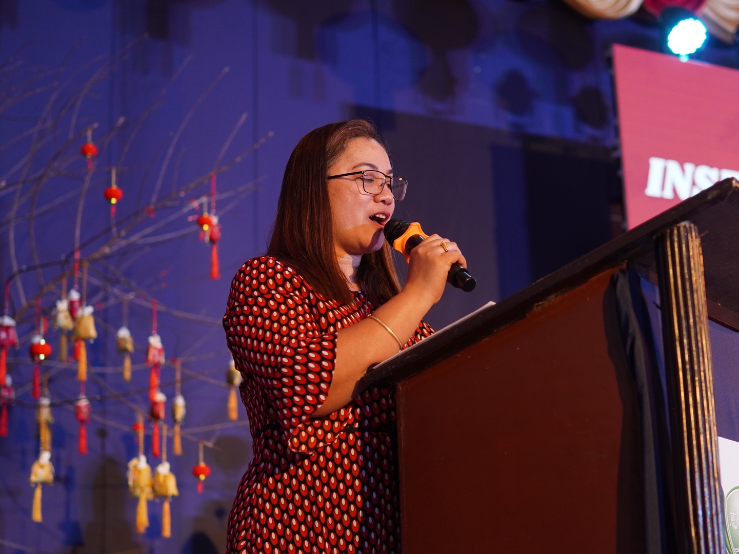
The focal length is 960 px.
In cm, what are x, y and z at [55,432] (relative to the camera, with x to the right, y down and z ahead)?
(-117, 58, 368)

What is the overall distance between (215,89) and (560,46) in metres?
1.98

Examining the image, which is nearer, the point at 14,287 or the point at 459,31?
the point at 14,287

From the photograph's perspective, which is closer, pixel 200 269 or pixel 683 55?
pixel 200 269

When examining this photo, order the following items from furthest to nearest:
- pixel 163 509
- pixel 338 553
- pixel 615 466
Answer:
pixel 163 509 → pixel 338 553 → pixel 615 466

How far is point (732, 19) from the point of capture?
5309 millimetres

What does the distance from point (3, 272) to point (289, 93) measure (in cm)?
148

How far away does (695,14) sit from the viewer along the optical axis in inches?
206

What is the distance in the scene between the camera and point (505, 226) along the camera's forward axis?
482 cm

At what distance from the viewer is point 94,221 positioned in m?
3.90

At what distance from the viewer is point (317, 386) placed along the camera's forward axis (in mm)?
1274

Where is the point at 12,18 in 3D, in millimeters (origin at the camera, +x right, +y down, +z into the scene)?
(-1442, -1046, 3964)

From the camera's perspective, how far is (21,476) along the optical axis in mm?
3624

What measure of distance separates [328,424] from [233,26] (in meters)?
3.33

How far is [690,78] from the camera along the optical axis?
15.1 feet

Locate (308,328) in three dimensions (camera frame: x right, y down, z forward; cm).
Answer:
(-8, 7, 135)

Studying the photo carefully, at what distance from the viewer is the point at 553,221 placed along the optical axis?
496 cm

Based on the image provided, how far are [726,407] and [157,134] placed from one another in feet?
10.9

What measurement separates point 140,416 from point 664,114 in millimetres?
2733

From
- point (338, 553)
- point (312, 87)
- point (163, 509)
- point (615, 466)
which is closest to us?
point (615, 466)

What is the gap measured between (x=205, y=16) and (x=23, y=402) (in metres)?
1.83

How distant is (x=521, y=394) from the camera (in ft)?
3.65

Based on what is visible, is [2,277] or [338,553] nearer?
[338,553]
